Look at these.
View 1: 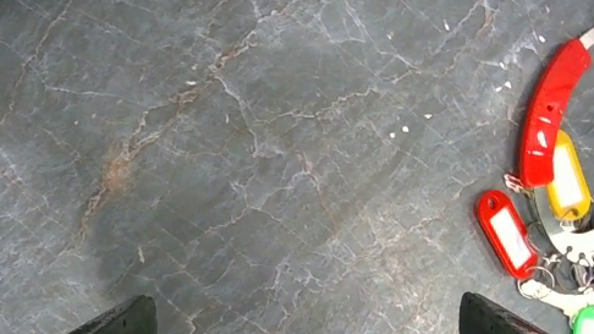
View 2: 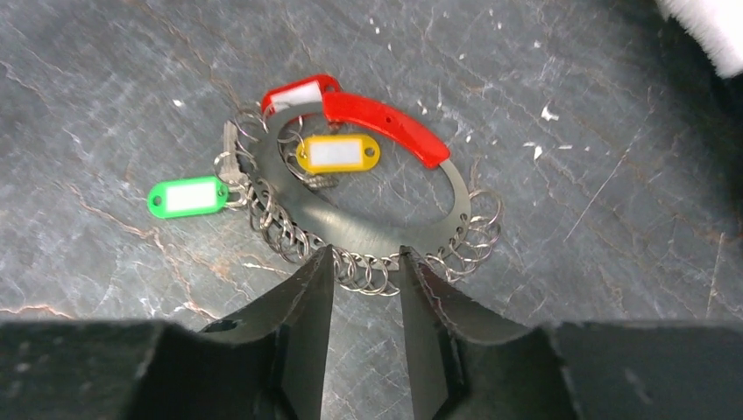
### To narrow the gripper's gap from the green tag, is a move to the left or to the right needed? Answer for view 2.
left

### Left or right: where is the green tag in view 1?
right

